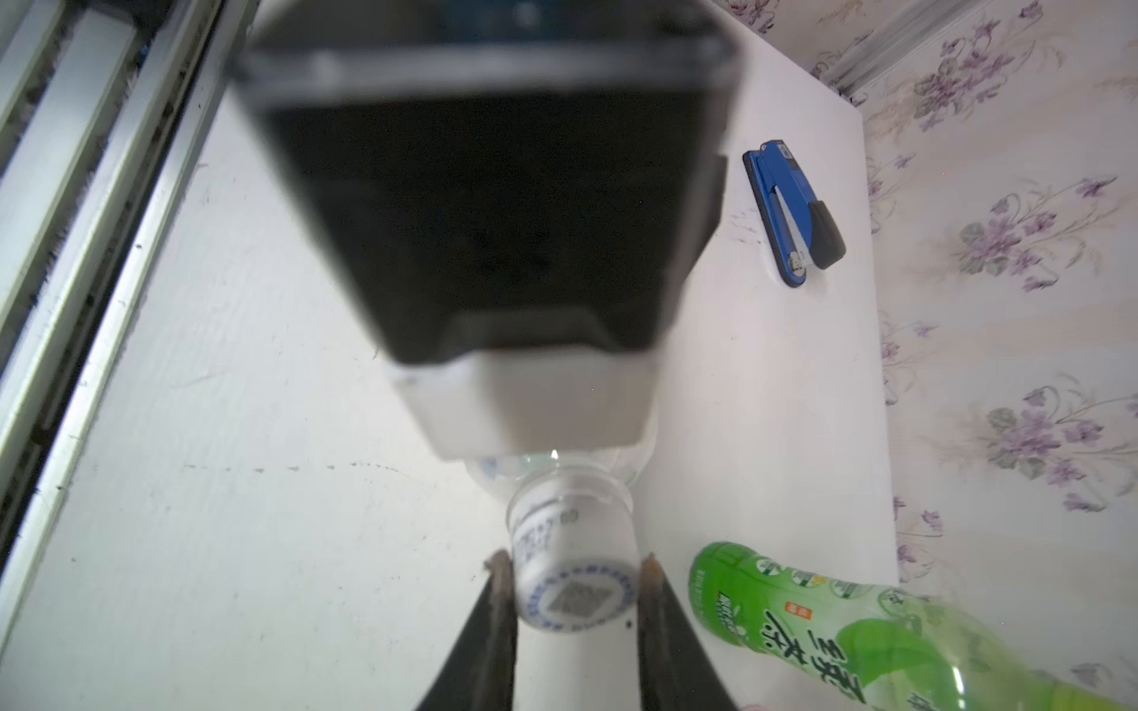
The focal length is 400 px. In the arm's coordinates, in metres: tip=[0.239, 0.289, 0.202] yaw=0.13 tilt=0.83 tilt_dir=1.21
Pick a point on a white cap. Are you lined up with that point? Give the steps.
White cap: at (575, 551)
Going straight down, the gripper lands at: (576, 580)
Error right in the image ≈ -0.004 m
Error up in the image ≈ 0.008 m
Image right, in the arm's axes = (cos(yaw), sin(yaw)) = (cos(0.13), sin(0.13)) = (0.992, 0.130)
Image up, in the arm's axes = (-sin(yaw), cos(yaw)) = (-0.130, 0.992)
Move = error right × image right + error up × image up = -0.004 × (0.992, 0.130) + 0.008 × (-0.130, 0.992) = (-0.005, 0.007) m
Target = tip + move = (0.239, 0.289) + (-0.005, 0.007) = (0.234, 0.296) m
Length of the move = √((-0.005)² + 0.007²) = 0.009 m
Lined up (within 0.02 m)? 0.009 < 0.02, so yes
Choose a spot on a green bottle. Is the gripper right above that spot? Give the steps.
Green bottle: at (898, 650)
Going straight down, the gripper lands at: (576, 580)
Error right in the image ≈ 0.205 m
Error up in the image ≈ -0.061 m
Image right, in the arm's axes = (cos(yaw), sin(yaw)) = (cos(0.13), sin(0.13)) = (0.992, 0.130)
Image up, in the arm's axes = (-sin(yaw), cos(yaw)) = (-0.130, 0.992)
Move = error right × image right + error up × image up = 0.205 × (0.992, 0.130) + (-0.061) × (-0.130, 0.992) = (0.211, -0.034) m
Target = tip + move = (0.239, 0.289) + (0.211, -0.034) = (0.450, 0.255) m
Length of the move = √(0.211² + (-0.034)²) = 0.214 m
Lined up (within 0.02 m)? 0.214 ≥ 0.02, so no
